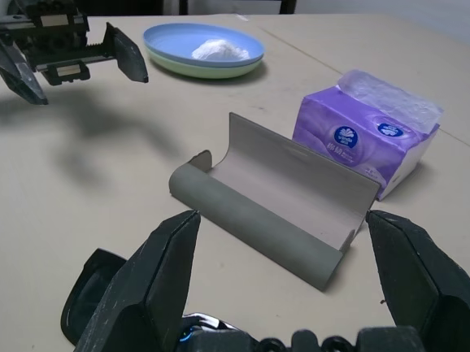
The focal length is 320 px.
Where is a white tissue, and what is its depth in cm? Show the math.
Pixel: (409, 109)
Edge pixels: (343, 76), (436, 122)
Apparent size = √((436 − 343)² + (122 − 76)²) = 104 px
Real size ≈ 10.5 cm
Depth = focal length × real size ÷ apparent size = 320 × 10.5 ÷ 104 = 32.3 cm
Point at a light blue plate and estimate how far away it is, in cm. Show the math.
Pixel: (174, 41)
Edge pixels: (143, 38), (263, 52)
Apparent size = √((263 − 143)² + (52 − 38)²) = 121 px
Real size ≈ 19.0 cm
Depth = focal length × real size ÷ apparent size = 320 × 19.0 ÷ 121 = 50.2 cm
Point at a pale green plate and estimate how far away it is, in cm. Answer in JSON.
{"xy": [186, 69], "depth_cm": 45.3}
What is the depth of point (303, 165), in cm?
28.6
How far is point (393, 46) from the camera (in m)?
0.808
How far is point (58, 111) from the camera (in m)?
0.354
